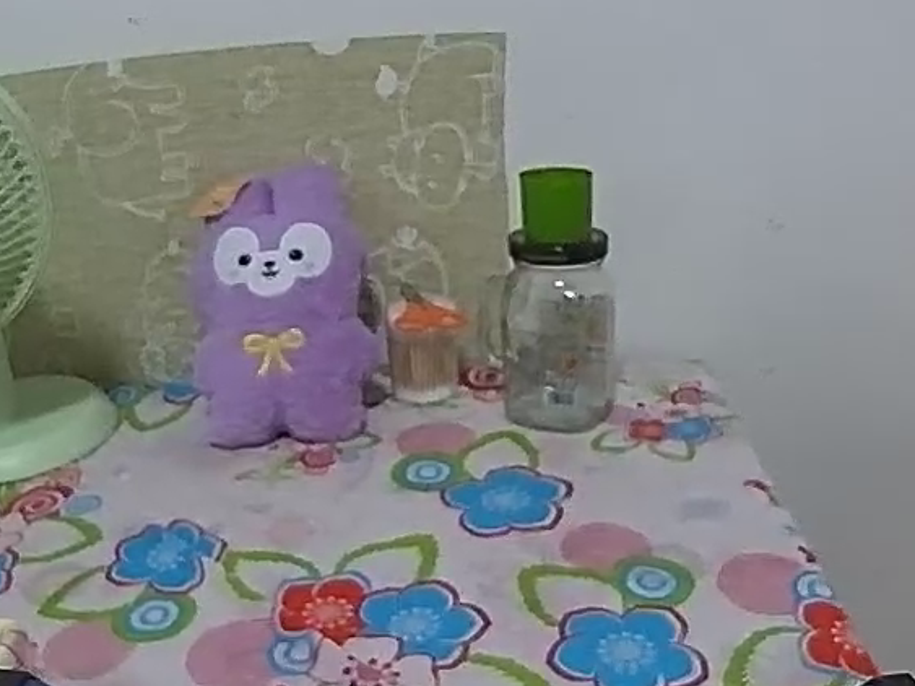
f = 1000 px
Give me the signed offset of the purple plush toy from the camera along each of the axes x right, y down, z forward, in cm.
-11.5, -3.9, 71.8

